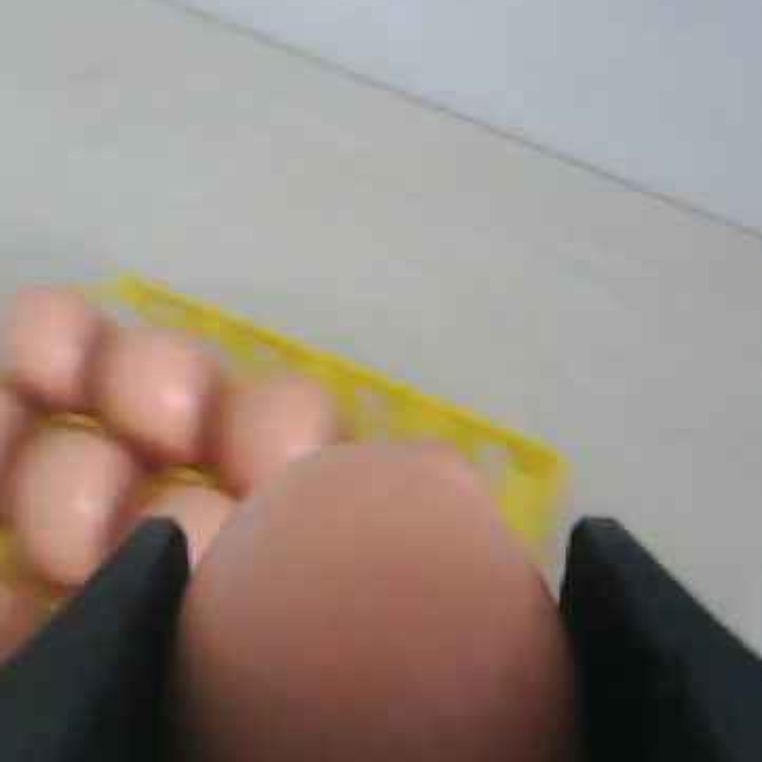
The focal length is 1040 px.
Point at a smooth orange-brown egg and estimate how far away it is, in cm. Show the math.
Location: (53, 330)
Edge pixels: (36, 400), (65, 288)
Size in pixels = √((65 - 36)² + (400 - 288)²) = 116 px
Real size ≈ 4.1 cm
Distance from the camera = focal length · real size / size in pixels = 1040 · 4.1 / 116 = 36.8 cm
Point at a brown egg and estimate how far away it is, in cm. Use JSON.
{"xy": [376, 703], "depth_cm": 8.7}
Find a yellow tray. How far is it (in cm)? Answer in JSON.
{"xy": [526, 475], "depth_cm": 38.1}
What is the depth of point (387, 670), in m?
0.089
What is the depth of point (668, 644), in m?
0.088
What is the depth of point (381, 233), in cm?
47.8
